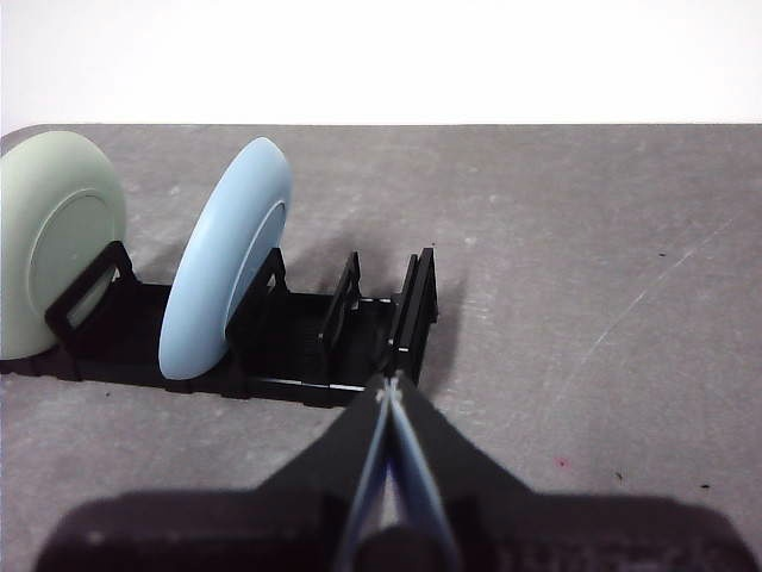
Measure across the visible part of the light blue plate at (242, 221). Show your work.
Actual size ~ 18.0 cm
Opposite edges: (167, 376), (278, 149)
Apparent size = sqrt((278 - 167)**2 + (376 - 149)**2) = 253 px
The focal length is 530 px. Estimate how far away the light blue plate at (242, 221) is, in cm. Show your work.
Distance = focal length * actual size / apparent size = 530 * 18.0 / 253 = 37.7 cm
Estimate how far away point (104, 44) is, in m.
0.836
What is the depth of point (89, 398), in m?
0.464
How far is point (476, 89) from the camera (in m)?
0.764
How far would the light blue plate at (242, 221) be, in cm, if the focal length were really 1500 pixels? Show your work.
Distance = focal length * actual size / apparent size = 1500 * 18.0 / 253 = 106.7 cm
